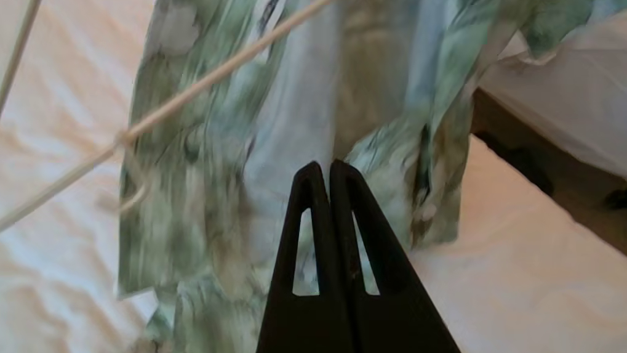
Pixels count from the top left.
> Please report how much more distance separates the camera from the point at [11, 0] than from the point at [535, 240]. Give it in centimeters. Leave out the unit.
16
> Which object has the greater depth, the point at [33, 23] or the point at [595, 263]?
point at [33, 23]
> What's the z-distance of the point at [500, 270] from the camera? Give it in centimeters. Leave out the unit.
41
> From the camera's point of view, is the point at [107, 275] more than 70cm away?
nope
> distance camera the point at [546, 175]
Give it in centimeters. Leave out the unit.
122
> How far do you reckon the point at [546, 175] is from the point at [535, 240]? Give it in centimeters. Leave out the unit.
92
